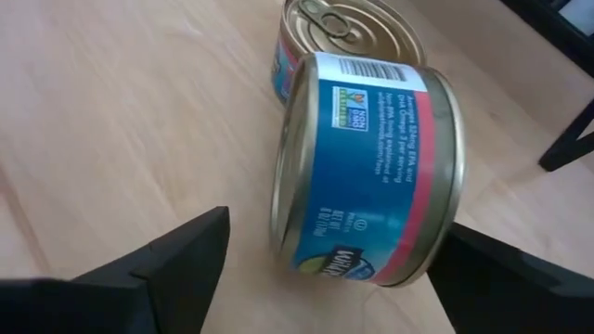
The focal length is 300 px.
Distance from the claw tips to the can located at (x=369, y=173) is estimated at 36 millimeters.
